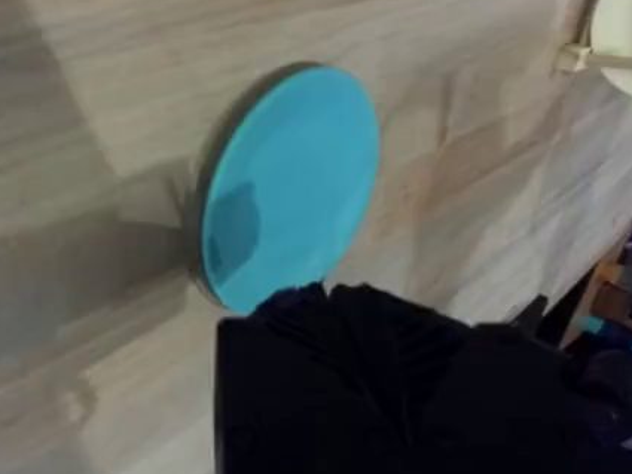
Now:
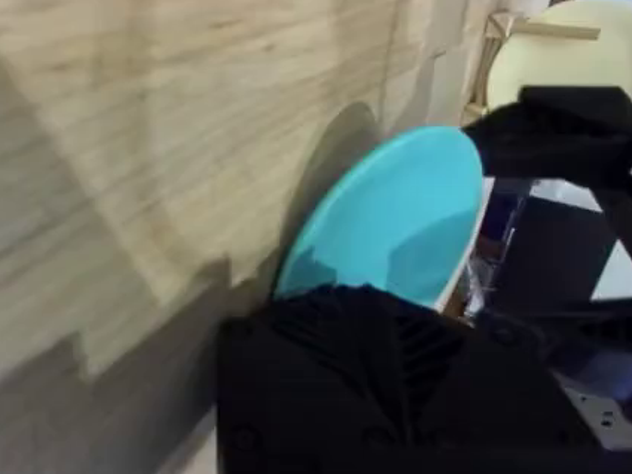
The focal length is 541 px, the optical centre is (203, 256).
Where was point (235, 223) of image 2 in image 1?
[165, 100]
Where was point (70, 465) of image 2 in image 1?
[2, 250]
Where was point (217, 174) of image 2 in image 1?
[136, 52]
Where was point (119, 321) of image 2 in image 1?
[38, 150]
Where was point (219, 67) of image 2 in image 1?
out of view
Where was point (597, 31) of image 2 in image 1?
out of view
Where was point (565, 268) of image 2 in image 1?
out of view
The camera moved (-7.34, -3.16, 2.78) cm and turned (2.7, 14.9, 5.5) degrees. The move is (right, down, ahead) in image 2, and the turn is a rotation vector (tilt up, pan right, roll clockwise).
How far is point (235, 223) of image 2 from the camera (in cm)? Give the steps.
Match in image 1: (165, 100)
Lens distortion: small
Without the rotation = (165, 100) rotated by (-2.7, -14.9, -5.5) degrees = (5, 131)
Shift in x = 5 - 235 = -230 px
Pixels from centre = 5 - 203 = -198 px
Depth = (focal length * move right - pixels from centre * move ahead) / shift = (541 * (-7.34) - (-198) * 2.78) / (-230) = (-3970.94 - (-550.44)) / (-230) = -3420.5 / (-230) = 14.9 cm
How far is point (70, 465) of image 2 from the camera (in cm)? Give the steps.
Match in image 1: (2, 250)
Lens distortion: small
Without the rotation = (2, 250) rotated by (-2.7, -14.9, -5.5) degrees = (-178, 306)
Shift in x = -178 - 70 = -248 px
Pixels from centre = -178 - 203 = -381 px
Depth = (focal length * move right - pixels from centre * move ahead) / shift = (541 * (-7.34) - (-381) * 2.78) / (-248) = (-3970.94 - (-1059.18)) / (-248) = -2911.76 / (-248) = 11.7 cm
